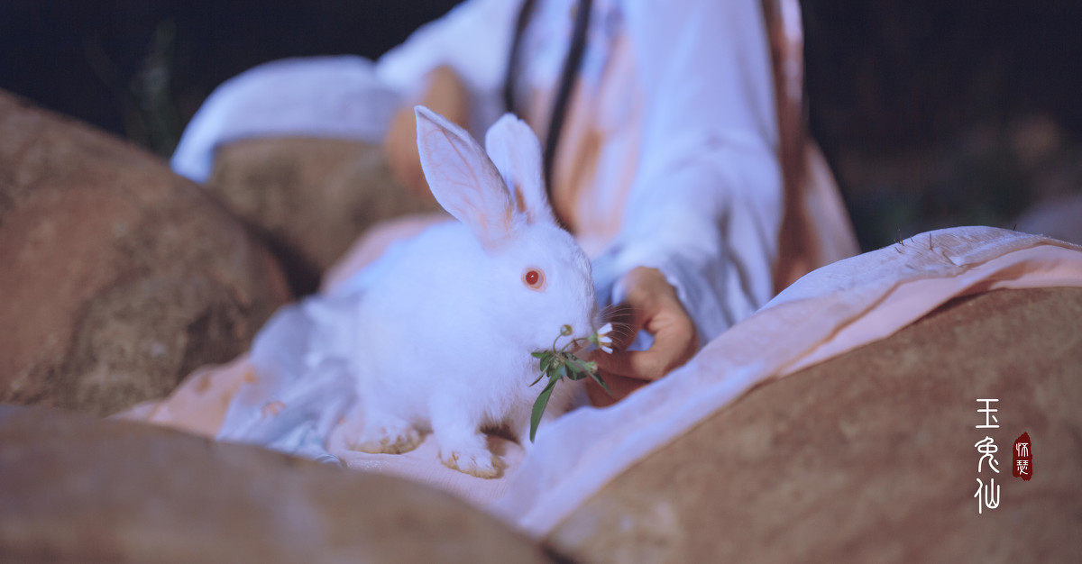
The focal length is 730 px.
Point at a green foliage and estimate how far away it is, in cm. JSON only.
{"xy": [563, 369], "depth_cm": 47.4}
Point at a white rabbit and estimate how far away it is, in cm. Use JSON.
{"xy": [471, 304], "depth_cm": 49.1}
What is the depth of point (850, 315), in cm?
45.0
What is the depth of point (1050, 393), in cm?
43.7
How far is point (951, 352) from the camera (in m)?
0.444
